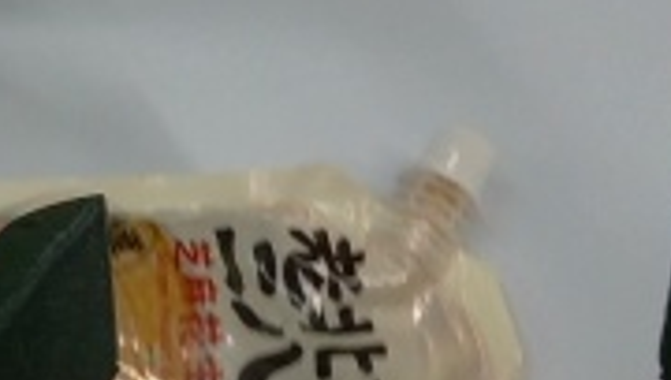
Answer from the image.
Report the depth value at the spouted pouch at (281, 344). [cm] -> 17.1 cm
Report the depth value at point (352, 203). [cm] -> 20.1 cm
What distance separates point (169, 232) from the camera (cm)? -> 18.3 cm
